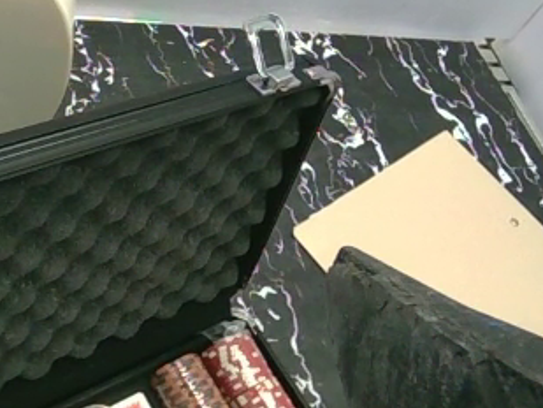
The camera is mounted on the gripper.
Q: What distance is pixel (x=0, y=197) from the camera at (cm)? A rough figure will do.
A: 33 cm or so.
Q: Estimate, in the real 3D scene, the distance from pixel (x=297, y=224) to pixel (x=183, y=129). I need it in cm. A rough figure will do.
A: About 32 cm.
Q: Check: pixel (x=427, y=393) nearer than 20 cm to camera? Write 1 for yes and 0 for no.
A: 1
